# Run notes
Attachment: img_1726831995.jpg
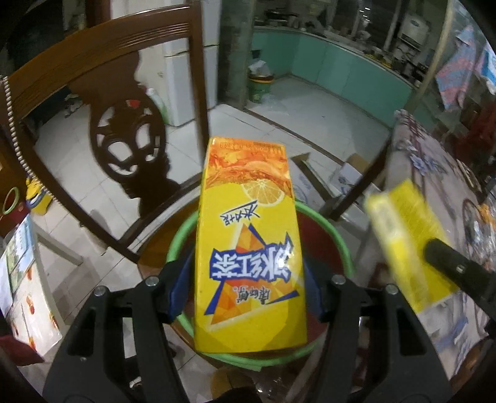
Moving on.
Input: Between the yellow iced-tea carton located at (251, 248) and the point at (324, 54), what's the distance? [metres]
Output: The straight-line distance between the yellow iced-tea carton located at (251, 248) and the point at (324, 54) is 2.7 m.
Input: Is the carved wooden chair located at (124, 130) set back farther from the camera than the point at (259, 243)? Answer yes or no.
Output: Yes.
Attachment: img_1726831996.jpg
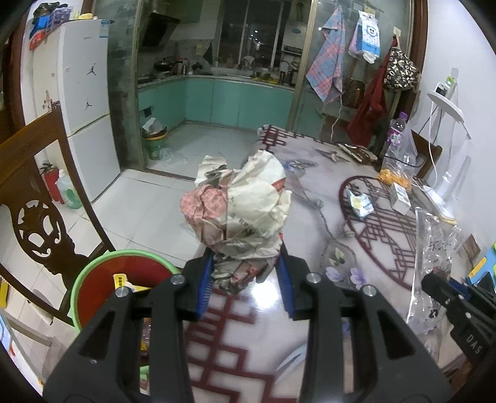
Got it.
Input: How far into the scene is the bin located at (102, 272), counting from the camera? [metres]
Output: The bin located at (102, 272) has a depth from the camera of 0.3 m.
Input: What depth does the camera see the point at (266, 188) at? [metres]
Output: From the viewpoint of this photo, the point at (266, 188) is 0.1 m away.
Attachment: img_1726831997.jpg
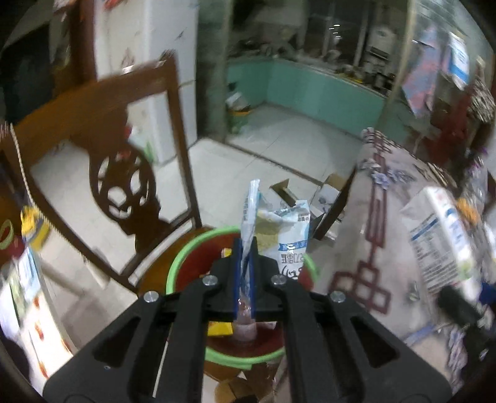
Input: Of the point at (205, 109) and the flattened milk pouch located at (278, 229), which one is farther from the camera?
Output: Checking the flattened milk pouch located at (278, 229) against the point at (205, 109), the farther from the camera turns out to be the point at (205, 109).
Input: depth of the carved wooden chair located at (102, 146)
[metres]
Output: The camera sees the carved wooden chair located at (102, 146) at a depth of 0.3 m.
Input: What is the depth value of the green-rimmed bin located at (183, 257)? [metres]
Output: In this image, the depth of the green-rimmed bin located at (183, 257) is roughly 0.3 m.
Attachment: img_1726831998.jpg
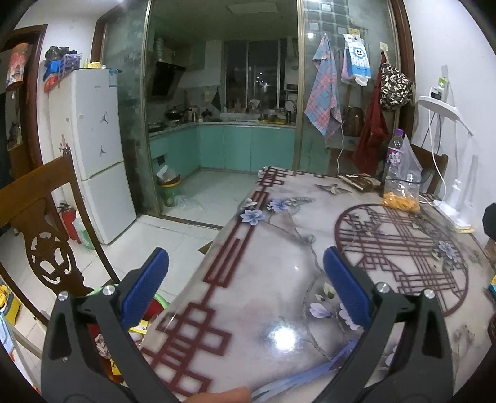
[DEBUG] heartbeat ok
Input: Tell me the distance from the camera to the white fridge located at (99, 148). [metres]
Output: The estimated depth of the white fridge located at (99, 148) from the camera is 1.1 m.
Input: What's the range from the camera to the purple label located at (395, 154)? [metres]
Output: The camera sees the purple label located at (395, 154) at a depth of 0.5 m.
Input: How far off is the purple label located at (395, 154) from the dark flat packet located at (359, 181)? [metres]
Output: A straight line from the dark flat packet located at (359, 181) to the purple label located at (395, 154) would be 0.2 m long.
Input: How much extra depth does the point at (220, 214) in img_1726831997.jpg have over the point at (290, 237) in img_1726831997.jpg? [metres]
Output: Depth-wise, the point at (220, 214) in img_1726831997.jpg exceeds the point at (290, 237) in img_1726831997.jpg by 1.1 m.
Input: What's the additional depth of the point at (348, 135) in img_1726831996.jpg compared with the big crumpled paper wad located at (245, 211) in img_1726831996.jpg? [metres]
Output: The offset in depth of the point at (348, 135) in img_1726831996.jpg relative to the big crumpled paper wad located at (245, 211) in img_1726831996.jpg is 1.0 m.
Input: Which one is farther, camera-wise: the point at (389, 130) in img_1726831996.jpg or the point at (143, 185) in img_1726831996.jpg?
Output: As for the point at (389, 130) in img_1726831996.jpg and the point at (143, 185) in img_1726831996.jpg, the farther away is the point at (143, 185) in img_1726831996.jpg.
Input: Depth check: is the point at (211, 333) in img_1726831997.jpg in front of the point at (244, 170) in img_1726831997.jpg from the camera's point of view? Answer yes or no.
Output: Yes.
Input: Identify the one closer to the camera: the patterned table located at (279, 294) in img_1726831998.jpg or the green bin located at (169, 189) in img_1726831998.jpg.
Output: The nearer to the camera, of the patterned table located at (279, 294) in img_1726831998.jpg and the green bin located at (169, 189) in img_1726831998.jpg, is the patterned table.
